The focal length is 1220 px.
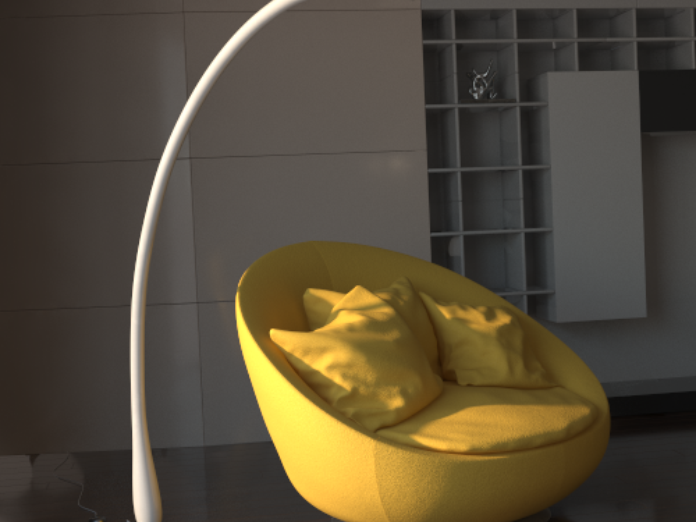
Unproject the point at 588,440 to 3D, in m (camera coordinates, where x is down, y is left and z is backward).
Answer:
(0.62, -0.83, -4.19)

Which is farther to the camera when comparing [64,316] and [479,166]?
[479,166]

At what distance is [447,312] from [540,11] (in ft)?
7.52

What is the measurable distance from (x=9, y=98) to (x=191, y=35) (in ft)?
3.00

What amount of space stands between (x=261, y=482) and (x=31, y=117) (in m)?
2.13

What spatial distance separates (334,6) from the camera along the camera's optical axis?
19.7 feet

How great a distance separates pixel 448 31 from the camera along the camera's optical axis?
616 centimetres

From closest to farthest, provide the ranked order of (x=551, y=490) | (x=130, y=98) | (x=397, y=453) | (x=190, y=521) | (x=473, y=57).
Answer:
(x=397, y=453)
(x=551, y=490)
(x=190, y=521)
(x=130, y=98)
(x=473, y=57)

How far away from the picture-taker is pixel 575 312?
6.23 m

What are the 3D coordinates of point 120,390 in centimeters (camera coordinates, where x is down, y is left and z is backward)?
(62, 109, -600)

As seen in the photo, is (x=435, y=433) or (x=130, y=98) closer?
(x=435, y=433)

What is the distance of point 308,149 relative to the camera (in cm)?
602

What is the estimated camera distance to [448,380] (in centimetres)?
463

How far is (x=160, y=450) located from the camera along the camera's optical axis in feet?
19.6

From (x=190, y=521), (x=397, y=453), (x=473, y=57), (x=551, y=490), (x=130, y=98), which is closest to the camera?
(x=397, y=453)

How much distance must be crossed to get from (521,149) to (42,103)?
2347 millimetres

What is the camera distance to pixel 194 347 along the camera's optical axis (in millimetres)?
5983

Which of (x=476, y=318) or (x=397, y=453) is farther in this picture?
(x=476, y=318)

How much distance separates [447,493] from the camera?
3756 mm

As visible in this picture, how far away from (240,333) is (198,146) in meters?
2.07

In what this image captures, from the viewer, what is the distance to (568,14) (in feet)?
20.5

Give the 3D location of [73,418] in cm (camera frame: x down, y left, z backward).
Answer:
(76, 132, -601)

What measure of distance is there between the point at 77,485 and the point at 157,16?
2.22 m
